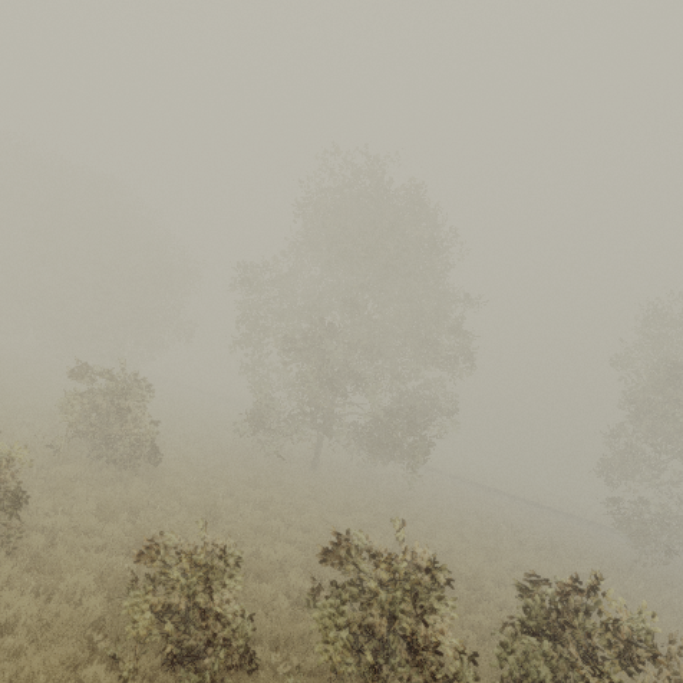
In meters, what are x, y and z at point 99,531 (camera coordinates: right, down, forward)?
(-5.52, 4.32, 11.03)

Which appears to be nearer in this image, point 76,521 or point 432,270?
point 76,521

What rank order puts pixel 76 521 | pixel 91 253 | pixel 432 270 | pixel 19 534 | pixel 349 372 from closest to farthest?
1. pixel 19 534
2. pixel 76 521
3. pixel 349 372
4. pixel 432 270
5. pixel 91 253

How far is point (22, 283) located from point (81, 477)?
29.3 metres

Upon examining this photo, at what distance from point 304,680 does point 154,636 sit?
2522mm

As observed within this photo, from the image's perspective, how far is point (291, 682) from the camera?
24.2 ft

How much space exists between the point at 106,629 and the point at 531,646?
21.4ft

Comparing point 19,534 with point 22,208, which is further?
point 22,208

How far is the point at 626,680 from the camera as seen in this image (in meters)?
10.9

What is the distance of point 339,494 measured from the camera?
71.4ft

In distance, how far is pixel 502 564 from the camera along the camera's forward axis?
18145 millimetres

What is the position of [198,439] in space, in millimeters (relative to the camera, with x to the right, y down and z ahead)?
(-7256, 4959, 24146)

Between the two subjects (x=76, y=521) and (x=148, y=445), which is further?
(x=148, y=445)

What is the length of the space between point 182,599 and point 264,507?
985cm

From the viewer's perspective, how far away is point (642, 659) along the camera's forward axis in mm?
6626

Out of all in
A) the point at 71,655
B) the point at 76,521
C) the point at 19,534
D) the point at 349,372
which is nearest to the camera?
the point at 71,655

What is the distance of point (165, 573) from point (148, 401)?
10.6 m

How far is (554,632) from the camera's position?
733 centimetres

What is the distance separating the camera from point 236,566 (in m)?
7.29

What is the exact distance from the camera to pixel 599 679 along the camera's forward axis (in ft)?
22.5

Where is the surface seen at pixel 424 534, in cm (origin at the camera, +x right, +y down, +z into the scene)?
(347, 795, 1948)

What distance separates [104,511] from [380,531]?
9819 millimetres
